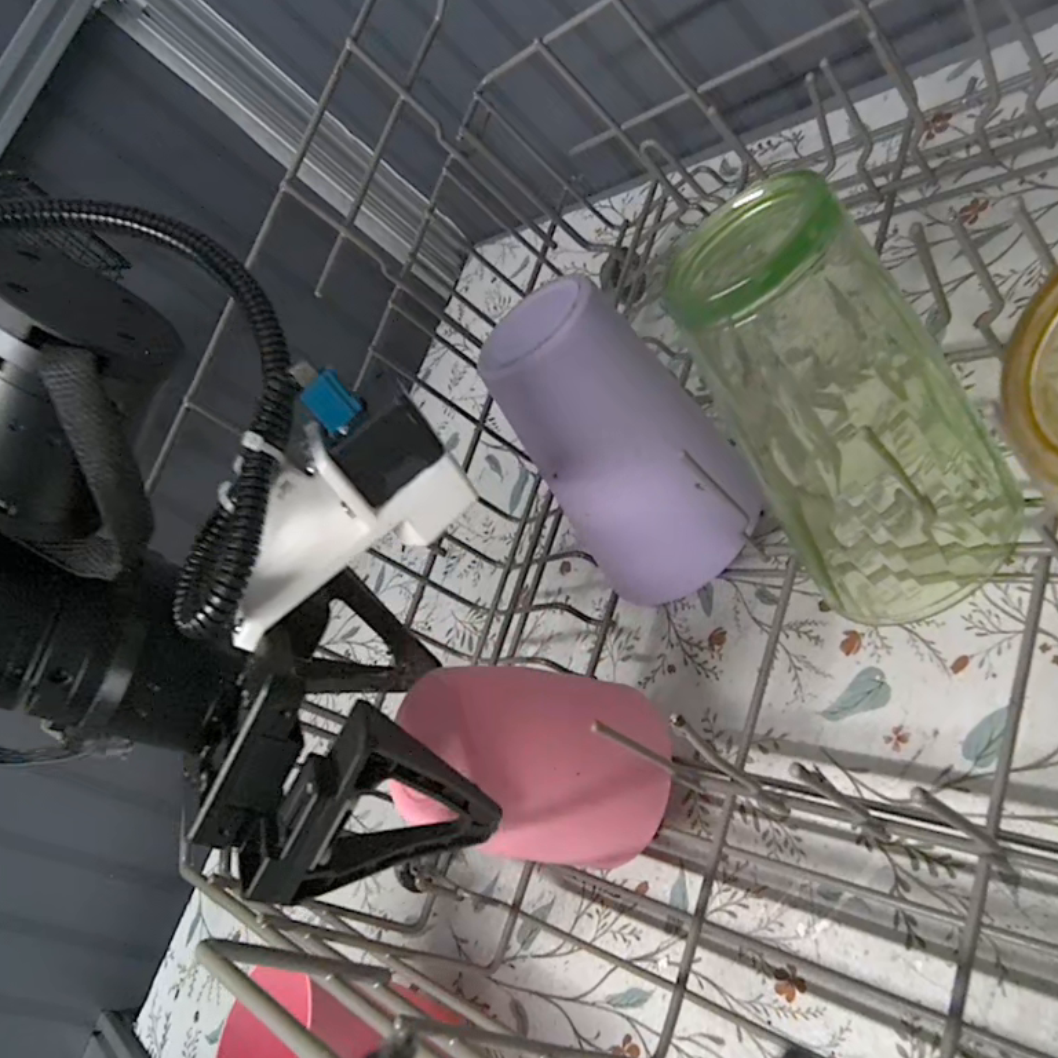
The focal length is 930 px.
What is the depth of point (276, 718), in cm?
29.1
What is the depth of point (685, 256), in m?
0.31
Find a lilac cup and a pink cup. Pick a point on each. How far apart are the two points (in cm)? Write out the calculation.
Lilac cup: at (657, 495), depth ≈ 39.7 cm
Pink cup: at (502, 718), depth ≈ 36.2 cm
Offset in the image plane ≈ 10.5 cm
Depth offset = 39.7 − 36.2 = 3.5 cm
Distance = √(offset in the image plane² + depth offset²) = √(10.5² + 3.5²) = 11.1 cm
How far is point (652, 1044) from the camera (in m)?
0.40
